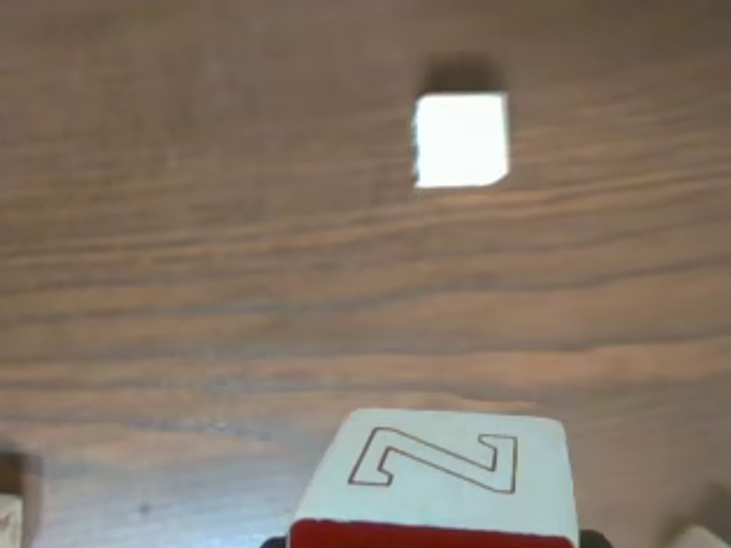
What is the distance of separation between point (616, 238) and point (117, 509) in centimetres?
22.9

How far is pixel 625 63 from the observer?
0.305 meters

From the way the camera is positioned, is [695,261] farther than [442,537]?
Yes

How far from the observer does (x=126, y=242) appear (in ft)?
0.994

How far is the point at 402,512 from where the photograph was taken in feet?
0.255

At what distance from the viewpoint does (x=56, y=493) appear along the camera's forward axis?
0.989 ft

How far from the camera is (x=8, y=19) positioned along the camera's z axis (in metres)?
0.304

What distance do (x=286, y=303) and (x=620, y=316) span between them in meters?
0.136

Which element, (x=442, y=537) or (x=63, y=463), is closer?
(x=442, y=537)

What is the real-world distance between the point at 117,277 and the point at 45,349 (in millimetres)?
40

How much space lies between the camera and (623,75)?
0.305 meters

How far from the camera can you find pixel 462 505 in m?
0.079

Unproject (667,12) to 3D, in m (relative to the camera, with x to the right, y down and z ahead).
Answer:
(0.124, -0.107, 0.305)

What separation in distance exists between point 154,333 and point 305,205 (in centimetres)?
7.8

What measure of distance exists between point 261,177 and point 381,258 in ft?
0.188

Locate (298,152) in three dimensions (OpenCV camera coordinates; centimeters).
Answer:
(-2.6, -4.8, 30.4)

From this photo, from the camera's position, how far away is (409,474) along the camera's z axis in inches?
3.39

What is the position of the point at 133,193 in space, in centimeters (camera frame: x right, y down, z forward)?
(-9.0, -3.1, 30.3)

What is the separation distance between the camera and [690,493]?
30.3 centimetres

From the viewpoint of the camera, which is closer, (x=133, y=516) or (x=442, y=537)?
(x=442, y=537)

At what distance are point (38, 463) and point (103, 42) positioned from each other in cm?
16.6
